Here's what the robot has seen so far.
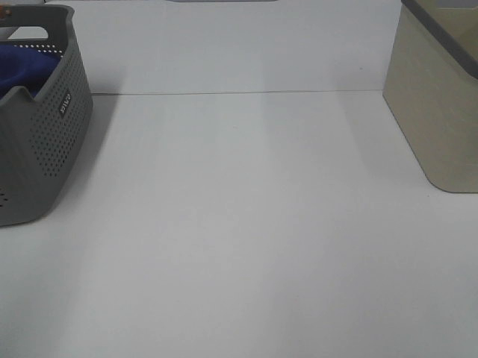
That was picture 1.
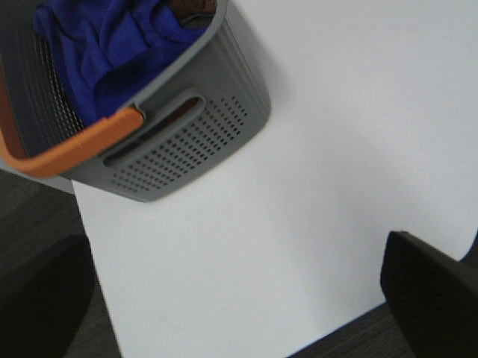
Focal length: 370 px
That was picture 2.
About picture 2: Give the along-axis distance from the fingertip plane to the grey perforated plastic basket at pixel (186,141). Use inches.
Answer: Around 11 in.
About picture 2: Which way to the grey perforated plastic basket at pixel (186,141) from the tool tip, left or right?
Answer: Left.
